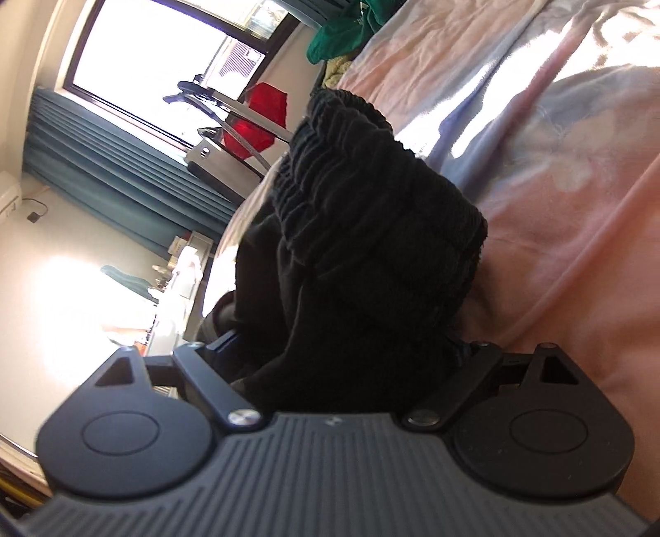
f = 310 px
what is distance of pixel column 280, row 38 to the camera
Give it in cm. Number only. 146.4
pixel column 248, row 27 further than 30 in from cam Yes
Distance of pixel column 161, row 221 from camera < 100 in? Yes
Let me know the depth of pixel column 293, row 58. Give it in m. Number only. 1.523
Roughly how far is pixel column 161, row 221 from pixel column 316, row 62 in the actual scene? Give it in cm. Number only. 133.3
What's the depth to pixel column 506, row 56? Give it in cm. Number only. 21.0
